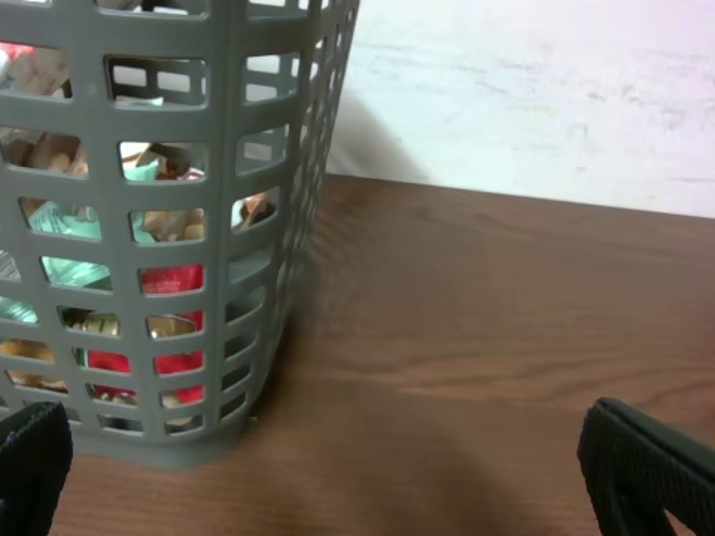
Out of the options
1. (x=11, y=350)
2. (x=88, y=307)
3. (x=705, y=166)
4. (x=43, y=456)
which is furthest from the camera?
(x=705, y=166)

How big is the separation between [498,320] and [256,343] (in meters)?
0.25

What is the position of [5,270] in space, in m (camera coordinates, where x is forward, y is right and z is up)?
(0.170, -0.130, -0.001)

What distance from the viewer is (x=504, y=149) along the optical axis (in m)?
0.60

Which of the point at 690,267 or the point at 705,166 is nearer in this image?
the point at 690,267

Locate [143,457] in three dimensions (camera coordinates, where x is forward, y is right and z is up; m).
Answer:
(0.253, -0.116, -0.103)

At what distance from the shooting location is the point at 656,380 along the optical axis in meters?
0.37

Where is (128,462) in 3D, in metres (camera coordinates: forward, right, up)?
(0.256, -0.125, -0.107)

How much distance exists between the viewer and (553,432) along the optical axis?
0.32m

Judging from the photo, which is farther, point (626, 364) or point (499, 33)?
point (499, 33)

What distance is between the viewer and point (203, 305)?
0.18 meters

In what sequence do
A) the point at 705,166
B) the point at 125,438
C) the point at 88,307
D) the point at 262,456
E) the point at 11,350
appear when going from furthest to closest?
1. the point at 705,166
2. the point at 262,456
3. the point at 125,438
4. the point at 11,350
5. the point at 88,307

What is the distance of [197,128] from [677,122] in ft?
2.05

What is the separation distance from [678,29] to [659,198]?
0.20m

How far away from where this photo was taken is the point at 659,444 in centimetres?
7.5

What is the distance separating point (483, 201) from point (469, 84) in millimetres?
139

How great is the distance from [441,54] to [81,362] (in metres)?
0.49

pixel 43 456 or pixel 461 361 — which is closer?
pixel 43 456

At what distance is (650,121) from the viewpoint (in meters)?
0.58

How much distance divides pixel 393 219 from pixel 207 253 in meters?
0.39

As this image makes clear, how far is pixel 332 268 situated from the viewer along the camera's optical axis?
17.33 inches

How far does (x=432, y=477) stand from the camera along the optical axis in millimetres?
278

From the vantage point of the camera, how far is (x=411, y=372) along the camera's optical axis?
13.57 inches
